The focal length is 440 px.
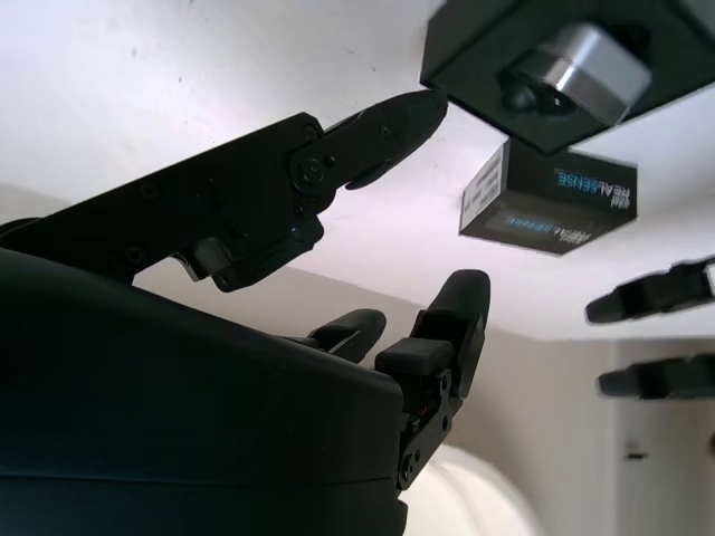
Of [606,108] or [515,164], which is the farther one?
[515,164]

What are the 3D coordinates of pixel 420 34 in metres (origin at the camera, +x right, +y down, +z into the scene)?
(0.027, -0.119, 0.221)

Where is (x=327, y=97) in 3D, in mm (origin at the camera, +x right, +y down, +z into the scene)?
(-26, -111, 286)

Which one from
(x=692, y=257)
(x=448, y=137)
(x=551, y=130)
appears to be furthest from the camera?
(x=692, y=257)

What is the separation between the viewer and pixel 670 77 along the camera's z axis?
17.0cm

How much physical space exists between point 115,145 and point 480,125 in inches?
13.33

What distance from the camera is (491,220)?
327 mm

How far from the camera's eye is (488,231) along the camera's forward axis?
35.0cm

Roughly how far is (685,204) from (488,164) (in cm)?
16.0

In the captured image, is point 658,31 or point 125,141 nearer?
point 658,31

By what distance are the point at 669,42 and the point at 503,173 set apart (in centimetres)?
13.5

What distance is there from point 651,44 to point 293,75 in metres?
0.190

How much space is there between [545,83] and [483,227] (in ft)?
0.591

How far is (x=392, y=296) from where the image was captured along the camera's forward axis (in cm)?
85.6

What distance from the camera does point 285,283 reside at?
79.0 centimetres

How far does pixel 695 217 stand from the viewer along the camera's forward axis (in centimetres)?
35.1

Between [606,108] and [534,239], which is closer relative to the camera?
[606,108]

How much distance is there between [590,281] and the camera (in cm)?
55.6

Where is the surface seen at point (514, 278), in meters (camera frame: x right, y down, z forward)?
(0.199, 0.014, 0.596)

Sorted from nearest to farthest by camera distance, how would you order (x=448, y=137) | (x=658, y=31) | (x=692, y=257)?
(x=658, y=31)
(x=448, y=137)
(x=692, y=257)

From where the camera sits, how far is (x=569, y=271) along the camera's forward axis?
0.531 meters

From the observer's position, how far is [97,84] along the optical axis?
319 millimetres

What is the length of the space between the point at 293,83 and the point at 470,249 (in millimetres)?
307
